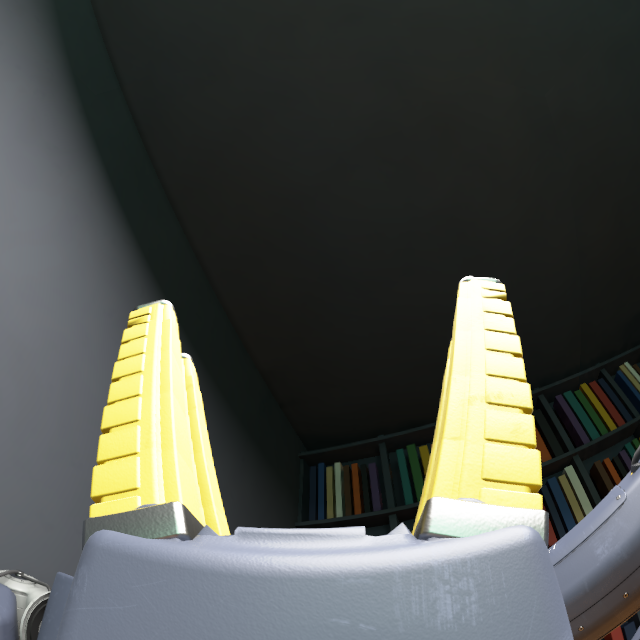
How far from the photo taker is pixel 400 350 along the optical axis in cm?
210.0

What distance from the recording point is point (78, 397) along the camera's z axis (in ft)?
2.550

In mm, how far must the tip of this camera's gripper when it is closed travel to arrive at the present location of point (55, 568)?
949

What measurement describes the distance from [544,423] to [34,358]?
2.741m

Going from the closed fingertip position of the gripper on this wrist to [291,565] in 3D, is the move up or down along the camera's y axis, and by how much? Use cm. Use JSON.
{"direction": "down", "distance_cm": 3.5}

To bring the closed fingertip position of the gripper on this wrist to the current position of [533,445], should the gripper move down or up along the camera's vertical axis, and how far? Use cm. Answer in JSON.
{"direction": "down", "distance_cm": 2.4}

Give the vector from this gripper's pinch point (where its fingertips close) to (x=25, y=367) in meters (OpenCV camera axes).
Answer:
(-0.763, 0.119, 0.472)

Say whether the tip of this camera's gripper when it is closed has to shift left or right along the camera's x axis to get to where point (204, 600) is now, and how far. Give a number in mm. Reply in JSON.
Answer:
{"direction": "left", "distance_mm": 16}

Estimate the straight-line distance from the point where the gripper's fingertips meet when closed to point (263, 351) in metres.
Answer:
2.000

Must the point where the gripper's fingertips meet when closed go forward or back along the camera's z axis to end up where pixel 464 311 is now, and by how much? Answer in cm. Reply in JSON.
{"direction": "back", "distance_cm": 3.7}

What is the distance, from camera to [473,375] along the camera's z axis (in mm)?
82

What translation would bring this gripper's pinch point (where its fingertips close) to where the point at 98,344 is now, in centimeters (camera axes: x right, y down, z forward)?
(-72.1, 7.6, 77.1)

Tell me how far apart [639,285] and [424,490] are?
3.082 m

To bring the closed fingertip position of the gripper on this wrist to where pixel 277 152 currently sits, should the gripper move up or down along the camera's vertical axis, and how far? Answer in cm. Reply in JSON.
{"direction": "up", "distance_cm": 81.1}

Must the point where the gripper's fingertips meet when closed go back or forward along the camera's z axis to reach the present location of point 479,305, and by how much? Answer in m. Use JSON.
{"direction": "back", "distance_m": 0.037}

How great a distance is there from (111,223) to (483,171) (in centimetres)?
176.3

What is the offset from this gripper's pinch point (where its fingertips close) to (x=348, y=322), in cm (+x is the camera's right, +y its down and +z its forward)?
(17.2, 1.1, 183.7)

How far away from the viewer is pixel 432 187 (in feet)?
5.054

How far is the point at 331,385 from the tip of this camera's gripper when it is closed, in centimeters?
216.5

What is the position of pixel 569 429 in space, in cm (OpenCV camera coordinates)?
(180.4, 79.2, 184.2)
